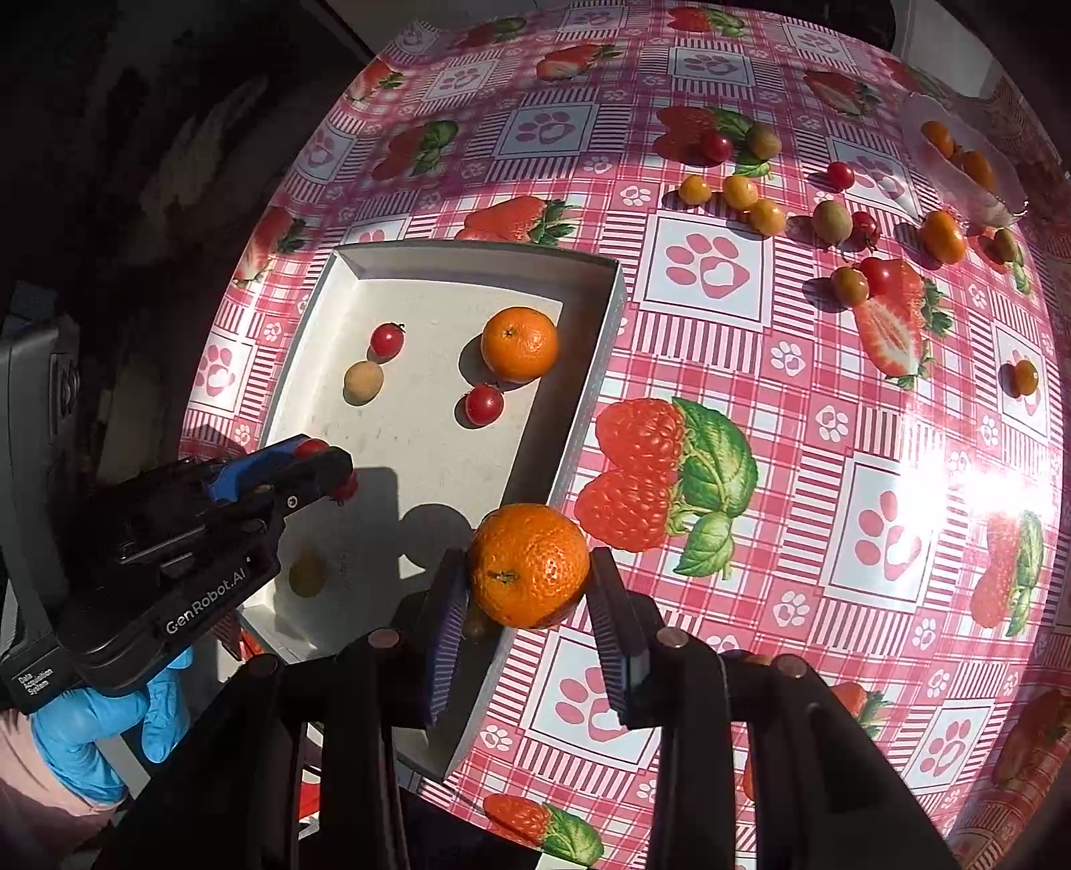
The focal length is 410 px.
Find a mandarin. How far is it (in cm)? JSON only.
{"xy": [529, 566], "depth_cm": 10.6}
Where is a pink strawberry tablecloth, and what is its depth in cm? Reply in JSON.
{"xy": [710, 268], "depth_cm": 19.7}
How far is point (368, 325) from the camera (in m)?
0.270
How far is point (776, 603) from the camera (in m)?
0.166
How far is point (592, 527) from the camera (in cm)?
20.3
